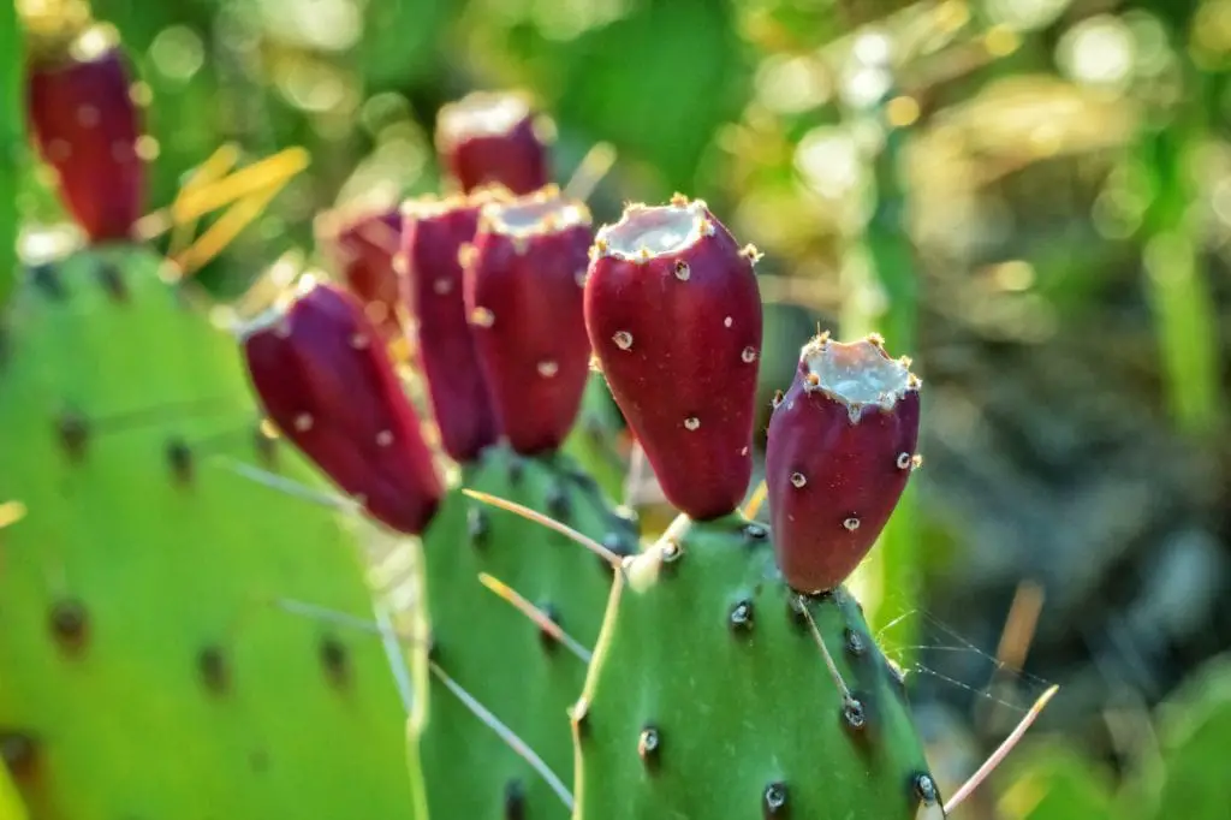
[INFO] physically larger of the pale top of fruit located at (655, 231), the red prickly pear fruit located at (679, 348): the red prickly pear fruit
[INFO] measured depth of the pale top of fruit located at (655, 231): 43.4cm
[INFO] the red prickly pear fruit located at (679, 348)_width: 3.3cm
